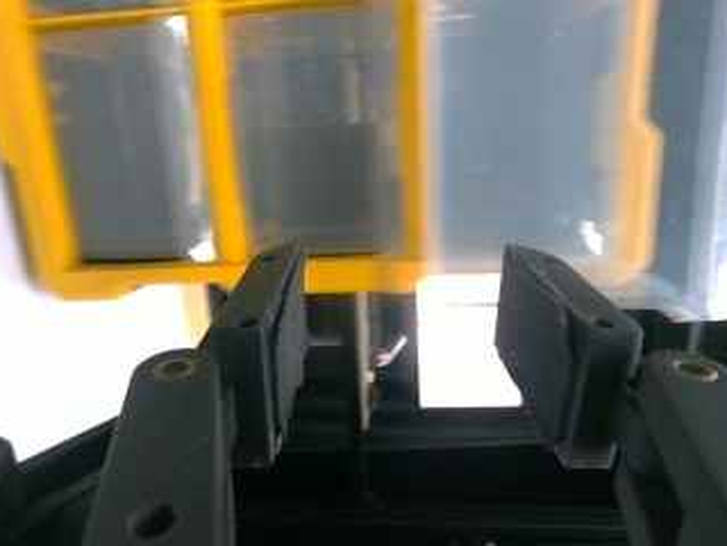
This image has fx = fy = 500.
Please report the distance between the lens and pixel (562,26). (in metres) No need to be exact. 0.21 m
what depth is pixel (362,137) at
(in metres) No need to be exact. 0.23 m
What is the depth value of pixel (253,98)? (in metres) No need to be exact. 0.24 m
